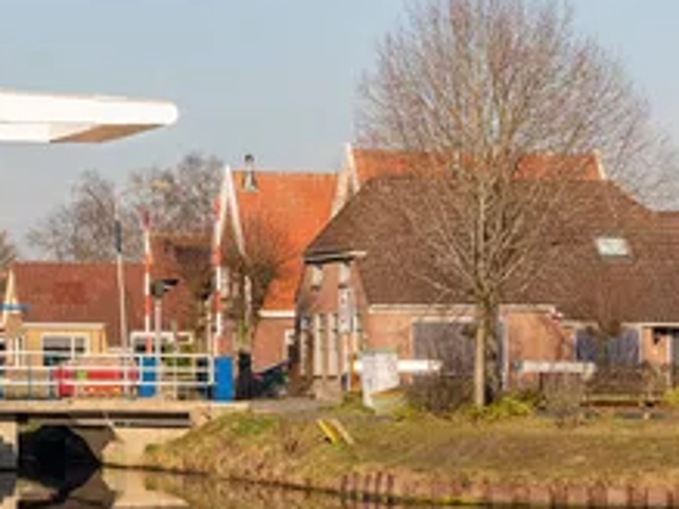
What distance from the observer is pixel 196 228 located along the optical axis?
78995 mm

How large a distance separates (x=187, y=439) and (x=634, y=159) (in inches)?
365

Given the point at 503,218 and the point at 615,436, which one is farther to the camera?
the point at 503,218

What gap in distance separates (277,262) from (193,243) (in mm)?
8604

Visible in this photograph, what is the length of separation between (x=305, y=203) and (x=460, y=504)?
100 ft

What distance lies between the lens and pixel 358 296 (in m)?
46.6

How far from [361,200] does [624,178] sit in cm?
834

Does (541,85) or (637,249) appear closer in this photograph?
(541,85)

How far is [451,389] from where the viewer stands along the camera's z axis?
35.9m

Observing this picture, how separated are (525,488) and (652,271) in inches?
666

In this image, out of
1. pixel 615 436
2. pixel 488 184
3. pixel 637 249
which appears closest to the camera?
pixel 615 436

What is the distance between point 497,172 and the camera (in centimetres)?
3658

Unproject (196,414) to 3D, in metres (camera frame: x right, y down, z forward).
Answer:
(-2.29, 2.56, 37.02)

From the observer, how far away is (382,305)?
45.4 metres

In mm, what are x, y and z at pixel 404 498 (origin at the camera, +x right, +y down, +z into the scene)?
(871, 3250, 30796)

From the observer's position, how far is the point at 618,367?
132ft

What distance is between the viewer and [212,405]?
37163mm

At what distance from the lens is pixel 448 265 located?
36.6 metres

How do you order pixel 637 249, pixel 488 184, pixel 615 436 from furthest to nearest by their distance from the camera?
pixel 637 249 → pixel 488 184 → pixel 615 436

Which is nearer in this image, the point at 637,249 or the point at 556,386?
the point at 556,386

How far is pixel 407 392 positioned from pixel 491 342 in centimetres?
409

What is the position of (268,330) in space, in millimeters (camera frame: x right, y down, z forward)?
(-1748, 1861, 56611)

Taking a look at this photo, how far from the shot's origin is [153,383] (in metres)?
37.4
